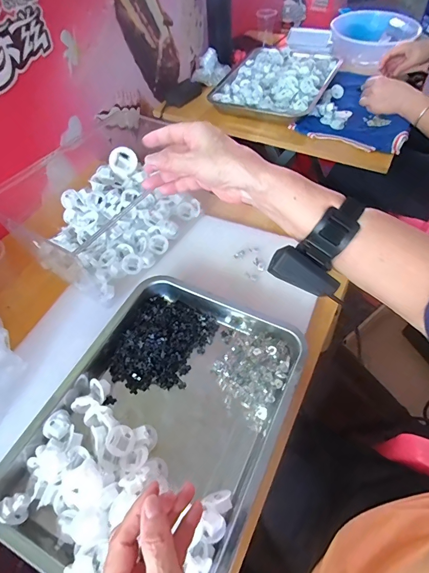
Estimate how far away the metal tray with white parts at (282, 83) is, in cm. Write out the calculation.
Edges: (207, 97), (340, 61)
Actual size ≈ 38.3 cm
Size in the image = sqrt((340 - 207)^2 + (97 - 61)^2) = 138 px
Focal length ≈ 350 px
Depth = focal length * actual size / size in the image = 350 * 38.3 / 138 = 97.1 cm
